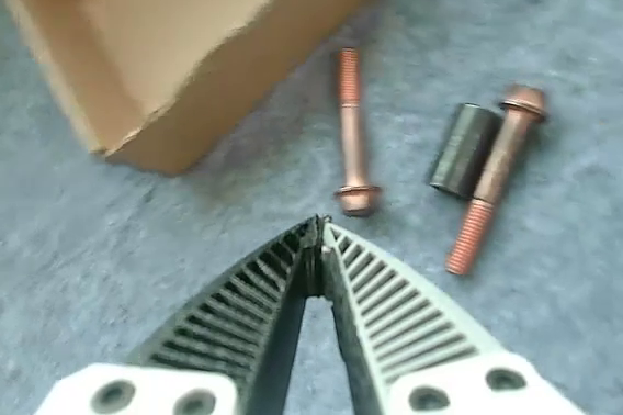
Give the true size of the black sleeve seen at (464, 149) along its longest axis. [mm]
34mm.
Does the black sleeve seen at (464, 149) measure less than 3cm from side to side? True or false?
True.
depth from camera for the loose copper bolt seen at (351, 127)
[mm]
204mm.
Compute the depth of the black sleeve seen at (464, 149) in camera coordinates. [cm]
18.3cm.
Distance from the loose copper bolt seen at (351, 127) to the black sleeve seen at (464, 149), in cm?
4.8cm.
